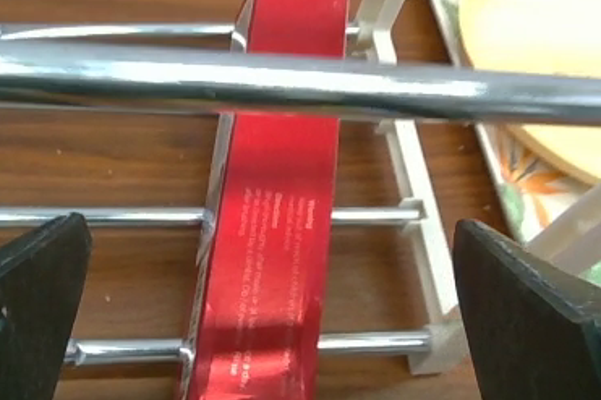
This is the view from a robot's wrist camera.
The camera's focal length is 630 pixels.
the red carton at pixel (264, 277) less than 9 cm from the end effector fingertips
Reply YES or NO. YES
